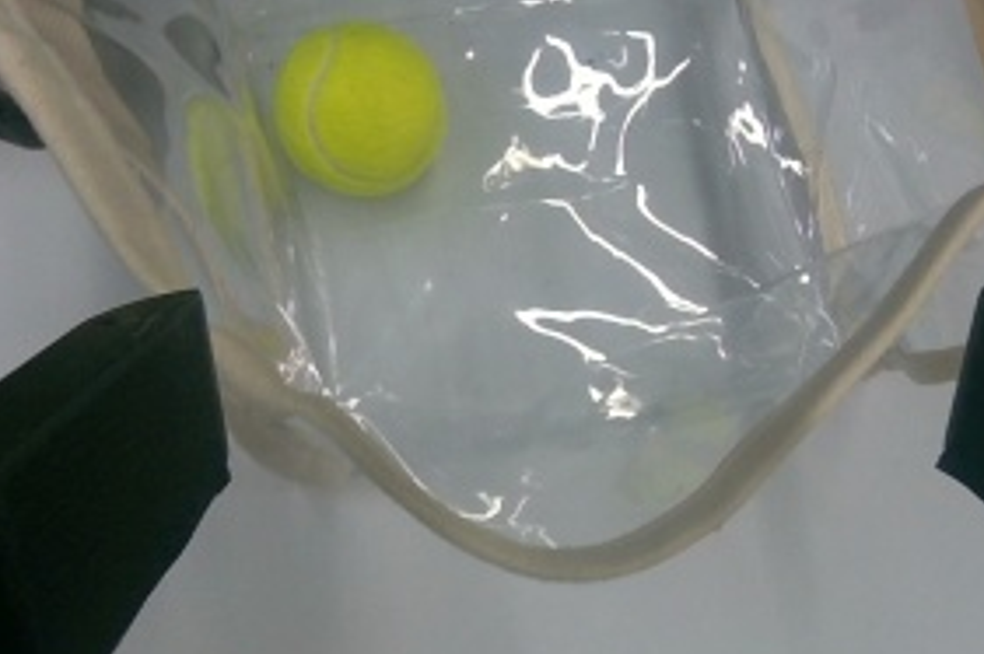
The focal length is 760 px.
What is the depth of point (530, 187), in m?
0.345
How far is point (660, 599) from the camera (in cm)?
31.6
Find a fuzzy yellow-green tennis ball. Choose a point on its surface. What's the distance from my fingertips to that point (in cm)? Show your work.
Where the fingertips would meet: at (591, 376), depth ≈ 11.2 cm
Fuzzy yellow-green tennis ball: at (358, 96), depth ≈ 28.5 cm
Ahead = object depth - fingertip depth = 28.5 - 11.2 = 17.3 cm
Right of the fingertips ≈ -7.3 cm
Down from the fingertips ≈ -9.5 cm
Straight-line distance = √(ahead² + right² + down²) = √(17.3² + (-7.3)² + (-9.5)²) = 21.0 cm
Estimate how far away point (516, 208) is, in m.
0.342
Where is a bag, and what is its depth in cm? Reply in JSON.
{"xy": [705, 229], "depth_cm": 34.4}
